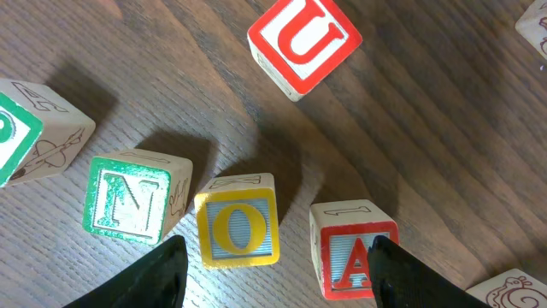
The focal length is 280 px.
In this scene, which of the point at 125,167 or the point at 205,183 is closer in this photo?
the point at 125,167

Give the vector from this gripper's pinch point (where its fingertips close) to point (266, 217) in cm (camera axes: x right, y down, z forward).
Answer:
(-0.2, -1.1, 0.6)

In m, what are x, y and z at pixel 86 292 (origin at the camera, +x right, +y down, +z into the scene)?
(-0.093, 0.068, 0.135)

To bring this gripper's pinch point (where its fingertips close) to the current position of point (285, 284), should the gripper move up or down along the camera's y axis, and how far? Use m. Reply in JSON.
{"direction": "down", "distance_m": 0.031}

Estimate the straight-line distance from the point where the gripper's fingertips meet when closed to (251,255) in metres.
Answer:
0.012

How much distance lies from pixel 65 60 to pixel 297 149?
0.112 meters

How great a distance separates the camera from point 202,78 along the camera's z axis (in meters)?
0.126

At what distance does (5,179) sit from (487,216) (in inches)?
8.10

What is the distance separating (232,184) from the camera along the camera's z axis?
0.109 metres

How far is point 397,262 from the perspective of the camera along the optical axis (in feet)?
0.246

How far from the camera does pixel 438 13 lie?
12.5 cm

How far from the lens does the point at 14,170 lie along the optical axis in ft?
0.322

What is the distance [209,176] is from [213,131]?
21 millimetres

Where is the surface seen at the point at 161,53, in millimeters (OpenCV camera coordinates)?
(-51, -45, 124)

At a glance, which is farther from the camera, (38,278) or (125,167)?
(38,278)

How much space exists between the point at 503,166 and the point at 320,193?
9.1cm

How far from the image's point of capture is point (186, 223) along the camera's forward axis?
0.435 feet

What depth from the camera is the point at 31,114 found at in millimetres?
96

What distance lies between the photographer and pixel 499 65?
0.421 ft

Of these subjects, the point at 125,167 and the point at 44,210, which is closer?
the point at 125,167

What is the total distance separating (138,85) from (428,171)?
0.141 metres

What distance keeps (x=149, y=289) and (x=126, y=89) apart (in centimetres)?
9.1

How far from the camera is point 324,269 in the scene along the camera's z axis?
10.5 cm

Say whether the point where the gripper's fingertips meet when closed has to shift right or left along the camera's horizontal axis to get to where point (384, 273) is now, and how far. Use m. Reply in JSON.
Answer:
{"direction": "right", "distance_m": 0.032}

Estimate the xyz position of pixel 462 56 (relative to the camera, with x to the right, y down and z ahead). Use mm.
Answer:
(87, -45, 127)
